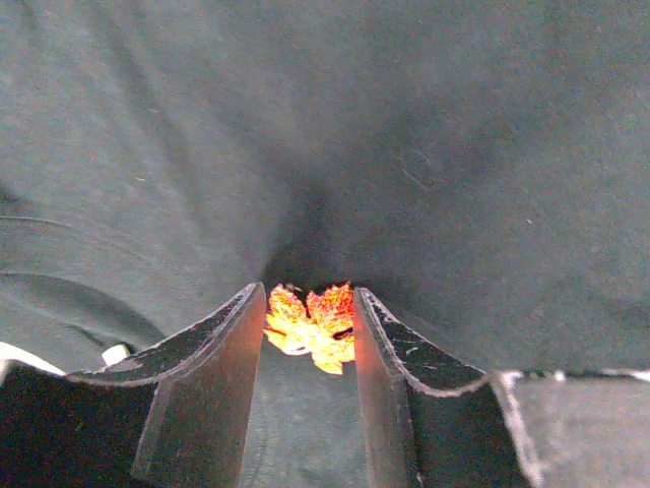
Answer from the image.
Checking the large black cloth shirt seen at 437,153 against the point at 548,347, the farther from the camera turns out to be the point at 548,347.
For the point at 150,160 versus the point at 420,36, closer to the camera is the point at 420,36.
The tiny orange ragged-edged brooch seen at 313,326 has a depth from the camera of sixteen centimetres.
